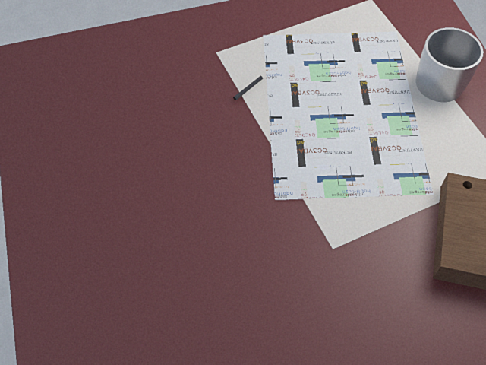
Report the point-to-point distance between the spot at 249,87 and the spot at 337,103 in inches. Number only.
5
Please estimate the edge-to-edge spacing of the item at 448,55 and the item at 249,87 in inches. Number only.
9
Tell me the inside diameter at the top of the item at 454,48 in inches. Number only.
3
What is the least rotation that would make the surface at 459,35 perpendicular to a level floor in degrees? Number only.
1
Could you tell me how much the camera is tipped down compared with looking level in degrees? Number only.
59
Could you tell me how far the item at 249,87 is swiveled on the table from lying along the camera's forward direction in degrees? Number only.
45
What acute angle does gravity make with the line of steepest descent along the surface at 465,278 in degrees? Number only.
0
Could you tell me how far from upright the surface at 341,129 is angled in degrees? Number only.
90
